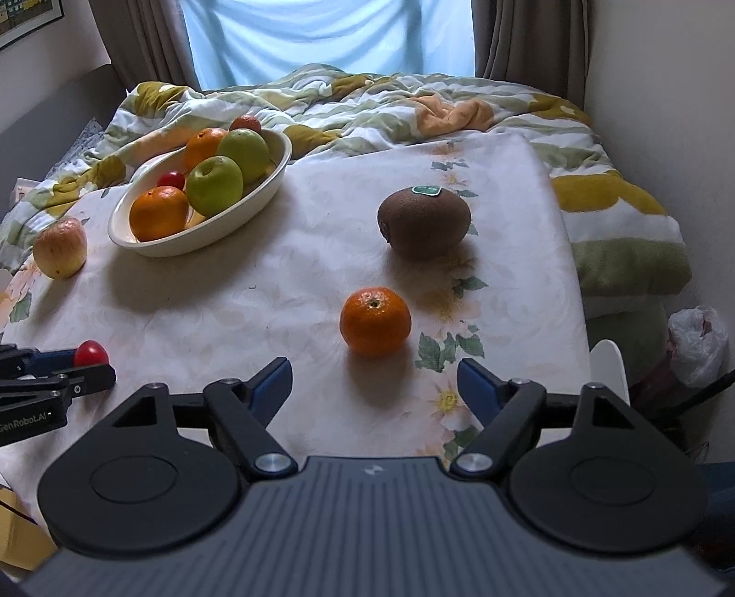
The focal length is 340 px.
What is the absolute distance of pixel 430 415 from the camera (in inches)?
6.23

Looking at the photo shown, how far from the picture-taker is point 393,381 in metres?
0.173

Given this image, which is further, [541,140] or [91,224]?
[541,140]

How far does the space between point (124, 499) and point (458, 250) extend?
0.225 metres

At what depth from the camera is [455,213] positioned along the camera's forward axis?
0.208 meters

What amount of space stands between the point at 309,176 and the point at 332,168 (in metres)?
0.025

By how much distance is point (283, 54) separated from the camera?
4.191ft

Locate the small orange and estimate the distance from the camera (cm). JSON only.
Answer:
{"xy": [375, 322], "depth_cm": 16.8}

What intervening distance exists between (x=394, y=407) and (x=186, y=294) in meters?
0.172

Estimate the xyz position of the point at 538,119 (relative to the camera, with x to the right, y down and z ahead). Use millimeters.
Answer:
(440, -429, 752)

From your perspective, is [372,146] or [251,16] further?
[251,16]

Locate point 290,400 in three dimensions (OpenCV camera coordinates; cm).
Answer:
(-4.3, 6.3, 17.1)

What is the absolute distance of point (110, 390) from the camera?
0.582 feet

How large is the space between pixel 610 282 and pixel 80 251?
620 mm

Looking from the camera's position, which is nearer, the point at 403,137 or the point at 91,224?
the point at 91,224

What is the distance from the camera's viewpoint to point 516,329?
0.179 metres

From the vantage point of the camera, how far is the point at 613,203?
1.233 ft

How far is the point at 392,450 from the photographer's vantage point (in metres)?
0.148
